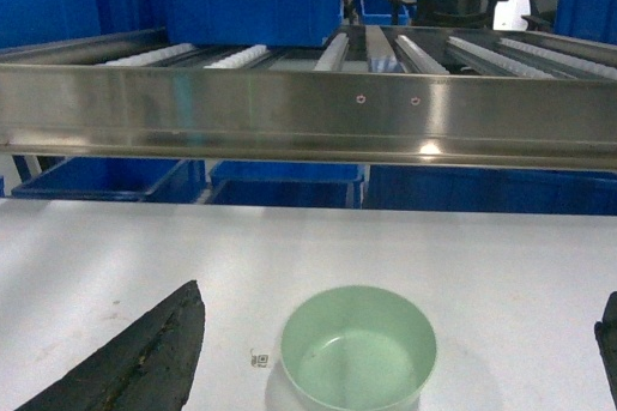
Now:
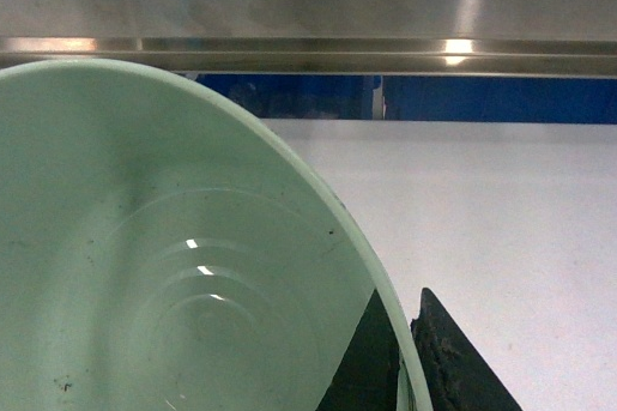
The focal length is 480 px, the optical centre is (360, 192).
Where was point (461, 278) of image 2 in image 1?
[424, 308]
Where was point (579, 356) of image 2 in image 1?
[517, 356]
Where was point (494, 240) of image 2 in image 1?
[448, 283]
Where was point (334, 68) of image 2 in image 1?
[326, 158]
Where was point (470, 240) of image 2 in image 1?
[430, 283]
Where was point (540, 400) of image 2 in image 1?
[488, 385]
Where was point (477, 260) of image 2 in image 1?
[436, 296]
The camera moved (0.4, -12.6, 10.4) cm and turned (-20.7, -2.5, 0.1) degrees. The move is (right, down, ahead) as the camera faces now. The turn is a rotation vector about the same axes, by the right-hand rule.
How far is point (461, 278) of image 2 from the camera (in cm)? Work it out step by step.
In image 1: (424, 308)
Lens distortion: small
Without the rotation = (424, 308) rotated by (20.7, 2.5, -0.1) degrees = (444, 132)
Parallax in y = 132 − 278 = -146 px
Pixels from centre = 132 − 192 = -60 px
Depth = (focal length × move down − pixels from centre × move ahead) / parallax = (480 × (-12.6) − (-60) × 10.4) / (-146) = (-6048 − (-624)) / (-146) = -5424 / (-146) = 37.2 cm
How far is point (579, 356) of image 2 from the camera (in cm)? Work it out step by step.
In image 1: (517, 356)
Lens distortion: small
Without the rotation = (517, 356) rotated by (20.7, 2.5, -0.1) degrees = (532, 177)
Parallax in y = 177 − 356 = -179 px
Pixels from centre = 177 − 192 = -15 px
Depth = (focal length × move down − pixels from centre × move ahead) / parallax = (480 × (-12.6) − (-15) × 10.4) / (-179) = (-6048 − (-156)) / (-179) = -5892 / (-179) = 32.9 cm
